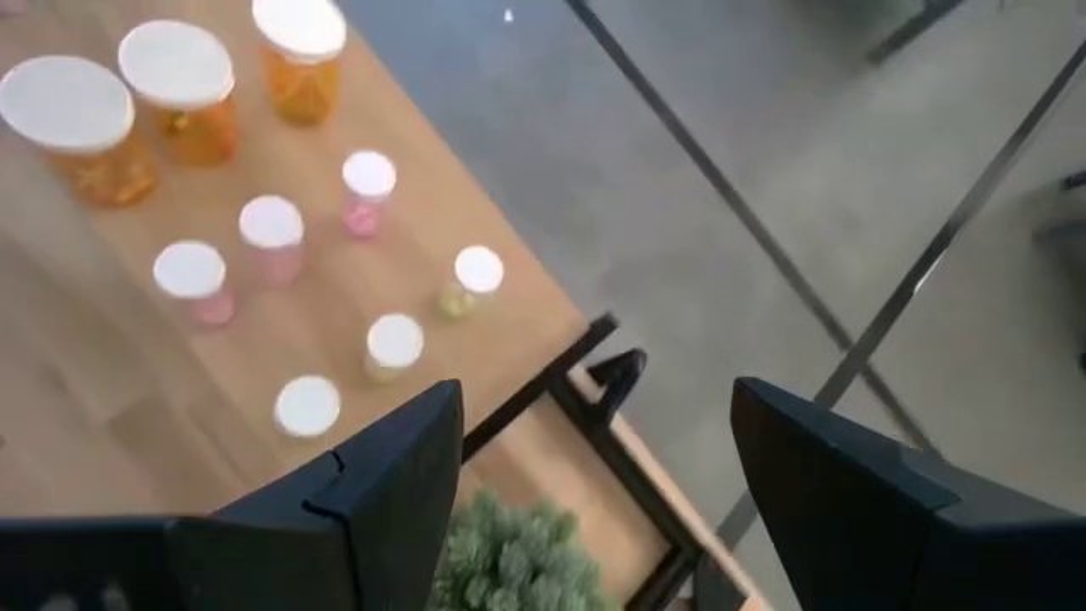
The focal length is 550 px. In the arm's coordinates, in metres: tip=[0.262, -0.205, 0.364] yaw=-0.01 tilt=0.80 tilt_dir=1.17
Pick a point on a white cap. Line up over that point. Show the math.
White cap: at (65, 99)
Where the gripper would land: (425, 477)
Gap right in the picture ≈ -0.179 m
Gap up in the picture ≈ 0.147 m
Picture right, in the arm's axes = (cos(yaw), sin(yaw)) = (cos(-0.01), sin(-0.01)) = (1.000, -0.010)
Picture up, in the arm's axes = (-sin(yaw), cos(yaw)) = (0.010, 1.000)
Move = gap right × picture right + gap up × picture up = -0.179 × (1.000, -0.010) + 0.147 × (0.010, 1.000) = (-0.178, 0.149) m
Goal = tip + move = (0.262, -0.205) + (-0.178, 0.149) = (0.084, -0.056) m
Length of the move = √((-0.178)² + 0.149²) = 0.232 m
Lined up already (within 0.02 m)? 0.232 ≥ 0.02, so no
